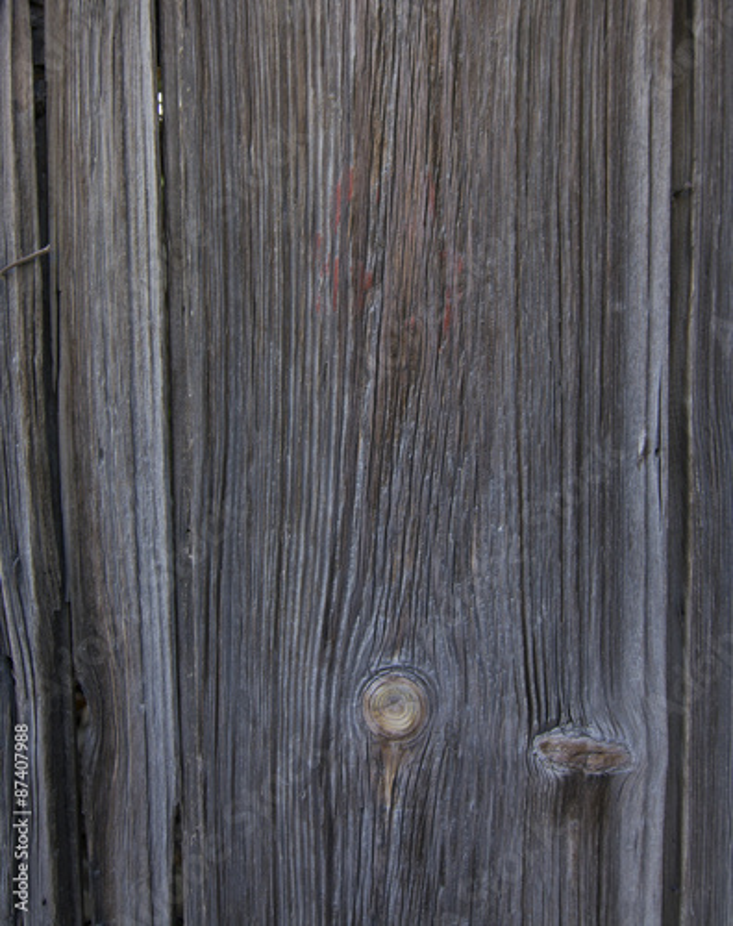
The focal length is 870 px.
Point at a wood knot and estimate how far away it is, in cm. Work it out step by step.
Location: (582, 752)
Edges: (535, 745), (630, 760)
Apparent span = sqrt((630 - 535)^2 + (760 - 745)^2) = 96 px
Real span: about 3.8 cm
Distance = focal length * real span / apparent span = 870 * 3.8 / 96 = 34.4 cm
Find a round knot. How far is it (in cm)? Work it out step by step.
Location: (395, 706)
Edges: (376, 676), (413, 736)
Apparent span = sqrt((413 - 376)^2 + (736 - 676)^2) = 70 px
Real span: about 2.9 cm
Distance = focal length * real span / apparent span = 870 * 2.9 / 70 = 36.0 cm
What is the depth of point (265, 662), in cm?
36.6
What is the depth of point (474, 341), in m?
0.350
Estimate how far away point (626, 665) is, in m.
0.352
